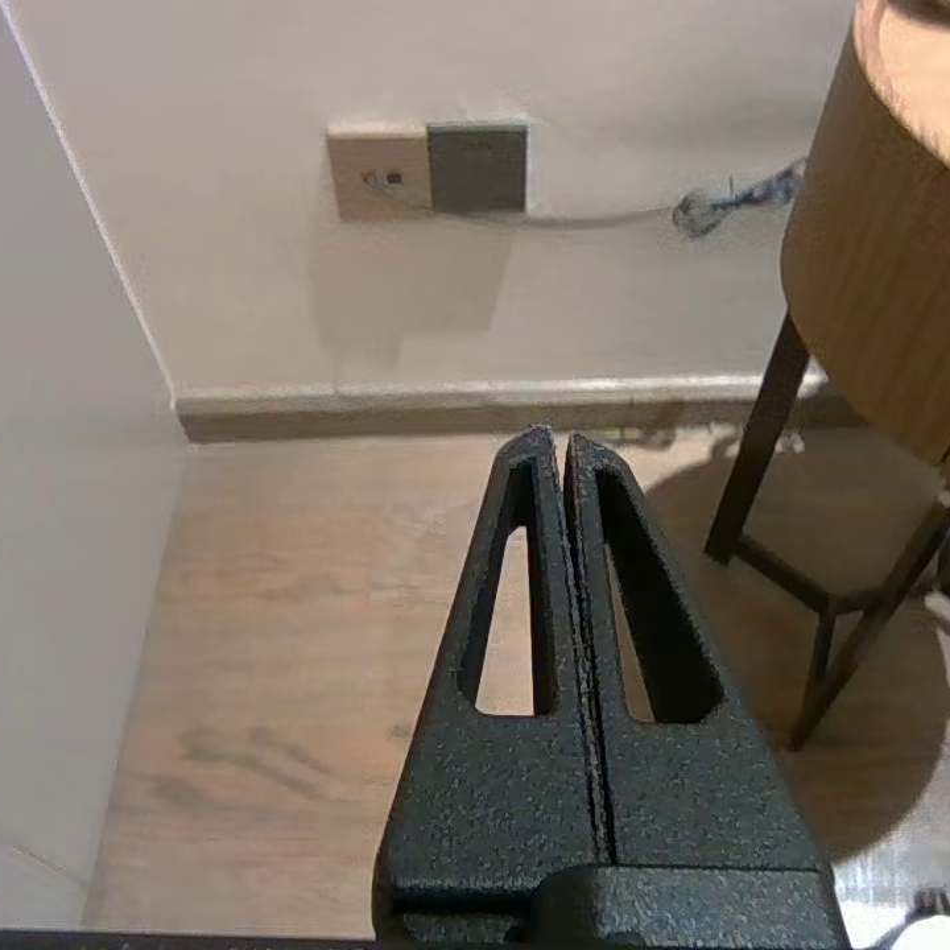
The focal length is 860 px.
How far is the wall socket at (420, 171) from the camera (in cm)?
83.8
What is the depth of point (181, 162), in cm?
81.9
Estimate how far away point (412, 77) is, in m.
0.753
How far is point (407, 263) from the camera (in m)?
0.928
